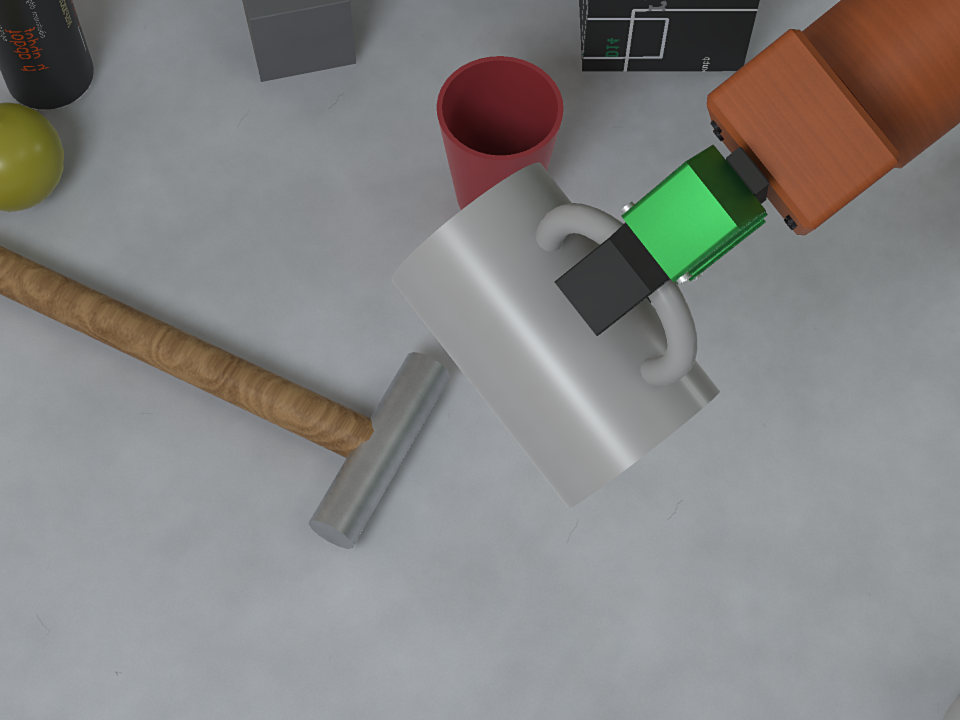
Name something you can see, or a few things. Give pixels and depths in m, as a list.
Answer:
- mug (545, 344): 0.552 m
- cup (496, 122): 0.949 m

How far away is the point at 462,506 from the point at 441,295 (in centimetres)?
33.2

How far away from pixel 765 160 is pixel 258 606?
44.5cm

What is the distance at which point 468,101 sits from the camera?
3.040 feet

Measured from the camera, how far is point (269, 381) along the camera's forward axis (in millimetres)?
885

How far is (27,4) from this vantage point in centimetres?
90.7

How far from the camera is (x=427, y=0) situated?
103.6 cm

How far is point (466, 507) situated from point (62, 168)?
30.9 centimetres

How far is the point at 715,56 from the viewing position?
3.275 feet

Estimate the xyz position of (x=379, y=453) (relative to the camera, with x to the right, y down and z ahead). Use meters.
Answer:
(-0.053, 0.049, 0.865)

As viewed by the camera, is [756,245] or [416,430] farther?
[756,245]

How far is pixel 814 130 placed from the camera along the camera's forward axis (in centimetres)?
50.2

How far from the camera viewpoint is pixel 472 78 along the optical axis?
914mm

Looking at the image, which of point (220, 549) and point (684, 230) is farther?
point (220, 549)

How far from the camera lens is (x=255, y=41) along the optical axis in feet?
3.18

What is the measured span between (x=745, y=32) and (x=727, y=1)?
0.105ft

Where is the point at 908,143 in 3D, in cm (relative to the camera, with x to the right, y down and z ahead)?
(14.0, -7.1, 53.6)
